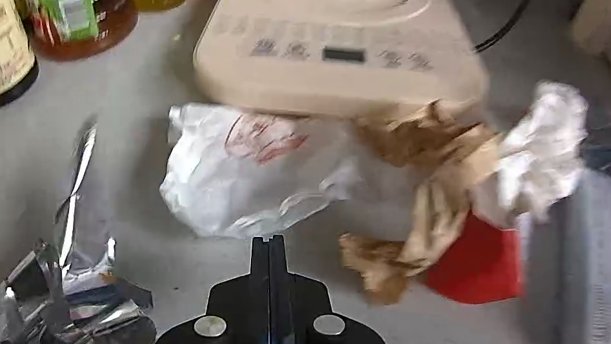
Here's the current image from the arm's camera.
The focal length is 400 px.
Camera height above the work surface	16 cm
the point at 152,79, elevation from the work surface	0 cm
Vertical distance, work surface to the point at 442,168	5 cm
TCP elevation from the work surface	3 cm
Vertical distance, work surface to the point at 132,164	0 cm
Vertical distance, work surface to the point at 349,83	3 cm
